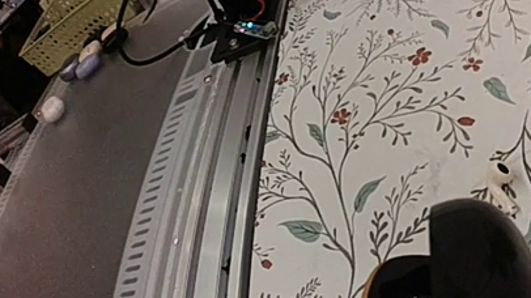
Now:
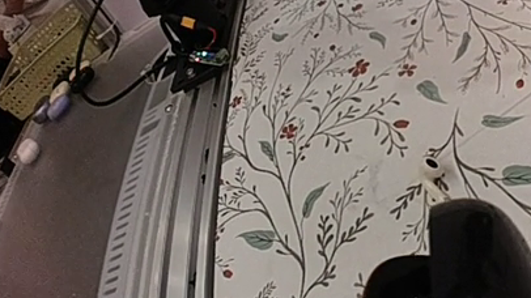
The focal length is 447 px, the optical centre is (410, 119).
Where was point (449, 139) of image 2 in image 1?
[517, 143]
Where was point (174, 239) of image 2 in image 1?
[208, 220]
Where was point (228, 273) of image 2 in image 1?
[267, 264]
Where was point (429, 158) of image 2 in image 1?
[499, 162]
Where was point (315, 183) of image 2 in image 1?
[370, 176]
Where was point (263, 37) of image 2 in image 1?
[314, 13]
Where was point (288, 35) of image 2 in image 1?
[341, 14]
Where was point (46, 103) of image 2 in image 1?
[75, 61]
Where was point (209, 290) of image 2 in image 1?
[245, 280]
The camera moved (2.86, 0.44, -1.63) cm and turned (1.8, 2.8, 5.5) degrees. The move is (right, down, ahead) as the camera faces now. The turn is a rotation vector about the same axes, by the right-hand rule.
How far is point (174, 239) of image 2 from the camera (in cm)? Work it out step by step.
Match in image 1: (208, 220)
Lens distortion: too large to triangulate
Depth by eye: about 30.4 cm
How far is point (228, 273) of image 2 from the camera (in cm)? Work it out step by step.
Match in image 1: (267, 264)
Lens distortion: too large to triangulate
Depth by eye: about 26.7 cm
